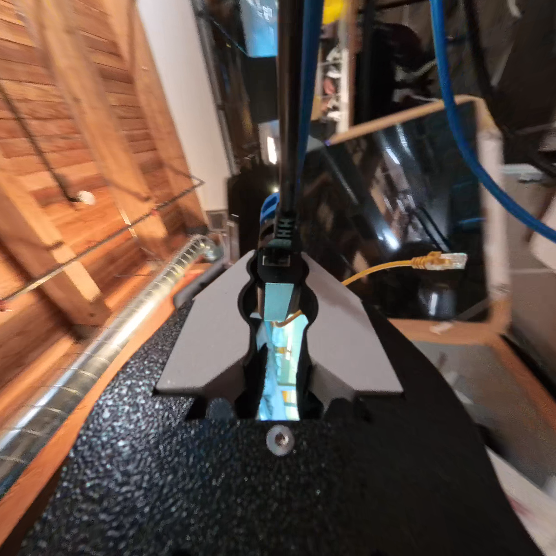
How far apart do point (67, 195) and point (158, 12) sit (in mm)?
2531

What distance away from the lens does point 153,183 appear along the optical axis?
346.4 centimetres

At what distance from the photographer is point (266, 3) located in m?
2.724

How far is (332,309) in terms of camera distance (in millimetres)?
88

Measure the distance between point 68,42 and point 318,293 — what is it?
336.0 cm

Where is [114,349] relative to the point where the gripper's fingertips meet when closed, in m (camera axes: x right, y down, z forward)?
(-1.258, 0.570, 1.640)

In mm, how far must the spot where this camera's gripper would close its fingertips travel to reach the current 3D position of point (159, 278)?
2557

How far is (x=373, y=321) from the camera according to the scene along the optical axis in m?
0.084

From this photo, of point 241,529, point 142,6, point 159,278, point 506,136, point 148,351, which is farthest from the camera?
point 142,6

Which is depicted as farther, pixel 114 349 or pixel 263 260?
pixel 114 349

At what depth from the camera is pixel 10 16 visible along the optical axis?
6.184ft

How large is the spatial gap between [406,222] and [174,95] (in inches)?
162.01

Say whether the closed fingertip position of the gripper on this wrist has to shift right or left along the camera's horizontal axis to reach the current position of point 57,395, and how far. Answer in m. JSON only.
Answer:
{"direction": "left", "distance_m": 1.358}

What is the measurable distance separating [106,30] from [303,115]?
4.449 m

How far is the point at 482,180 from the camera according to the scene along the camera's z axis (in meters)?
0.189

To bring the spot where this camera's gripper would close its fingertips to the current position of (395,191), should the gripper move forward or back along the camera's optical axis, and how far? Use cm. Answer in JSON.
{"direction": "forward", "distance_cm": 20.0}

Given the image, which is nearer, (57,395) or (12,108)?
(57,395)

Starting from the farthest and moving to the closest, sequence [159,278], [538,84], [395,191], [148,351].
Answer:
[159,278] → [538,84] → [395,191] → [148,351]

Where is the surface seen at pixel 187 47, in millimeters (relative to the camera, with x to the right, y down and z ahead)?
(-1140, -2909, 2949)

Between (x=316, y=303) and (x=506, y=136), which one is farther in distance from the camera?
(x=506, y=136)

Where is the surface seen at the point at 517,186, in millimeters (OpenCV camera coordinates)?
(464, -178, 451)

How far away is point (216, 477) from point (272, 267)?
0.076 metres

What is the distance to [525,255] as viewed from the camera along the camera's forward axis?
440mm

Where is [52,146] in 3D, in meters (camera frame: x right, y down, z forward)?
(-2.075, -1.207, 2.149)

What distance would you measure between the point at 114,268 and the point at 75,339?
2.799 ft

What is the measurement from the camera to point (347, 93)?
4.220 feet

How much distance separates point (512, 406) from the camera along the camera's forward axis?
39.9 centimetres
